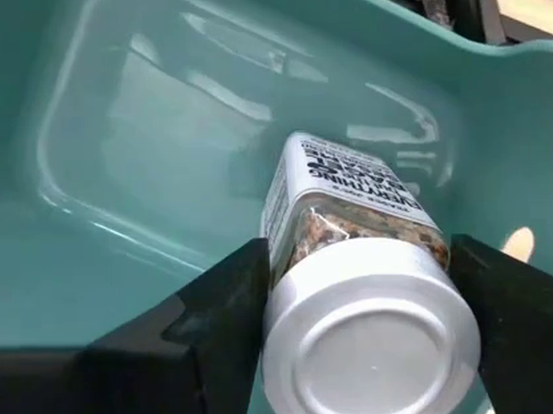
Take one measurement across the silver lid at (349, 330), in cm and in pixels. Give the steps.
Actual span: about 4.1 cm
Edges: (265, 330), (477, 330)
Apparent span = 477 - 265 = 212 px
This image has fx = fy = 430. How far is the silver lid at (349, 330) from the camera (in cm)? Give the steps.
Distance = focal length * actual span / apparent span = 430 * 4.1 / 212 = 8.3 cm
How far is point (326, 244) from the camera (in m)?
0.094
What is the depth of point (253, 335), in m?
0.086
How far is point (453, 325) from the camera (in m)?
0.082
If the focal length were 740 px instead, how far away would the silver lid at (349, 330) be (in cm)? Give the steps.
Distance = focal length * actual span / apparent span = 740 * 4.1 / 212 = 14.3 cm
